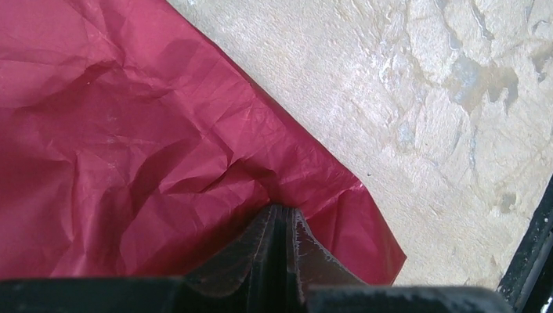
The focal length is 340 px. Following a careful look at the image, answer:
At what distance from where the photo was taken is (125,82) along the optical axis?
12.8 centimetres

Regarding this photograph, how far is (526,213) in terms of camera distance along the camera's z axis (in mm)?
191

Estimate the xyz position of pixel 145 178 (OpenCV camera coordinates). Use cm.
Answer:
(-4.9, 0.8, 13.1)

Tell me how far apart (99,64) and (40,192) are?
0.163ft

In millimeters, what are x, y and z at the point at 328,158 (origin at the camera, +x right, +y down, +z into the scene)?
(23, 1, 150)

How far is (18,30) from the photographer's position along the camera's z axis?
0.120 metres

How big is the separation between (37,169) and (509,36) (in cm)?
22.6

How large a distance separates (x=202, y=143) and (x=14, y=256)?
0.074 metres

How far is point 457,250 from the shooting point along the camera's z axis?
182mm

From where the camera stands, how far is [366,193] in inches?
6.27

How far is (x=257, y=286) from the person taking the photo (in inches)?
3.05

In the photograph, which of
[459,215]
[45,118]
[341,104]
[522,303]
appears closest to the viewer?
[45,118]

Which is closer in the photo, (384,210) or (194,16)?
(194,16)

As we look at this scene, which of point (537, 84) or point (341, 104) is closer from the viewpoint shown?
point (341, 104)

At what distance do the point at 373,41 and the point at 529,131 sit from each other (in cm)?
11.1

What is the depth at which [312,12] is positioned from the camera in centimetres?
14.9

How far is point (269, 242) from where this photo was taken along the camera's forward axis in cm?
10.8

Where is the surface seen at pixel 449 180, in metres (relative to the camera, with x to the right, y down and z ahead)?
(0.093, 0.013, 0.175)

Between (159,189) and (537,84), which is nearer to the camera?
(159,189)

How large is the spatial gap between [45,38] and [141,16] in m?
0.033

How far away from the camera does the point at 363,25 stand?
15.5 cm

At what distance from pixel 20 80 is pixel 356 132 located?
132 mm

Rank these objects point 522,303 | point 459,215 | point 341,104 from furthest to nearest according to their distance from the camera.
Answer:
point 522,303
point 459,215
point 341,104
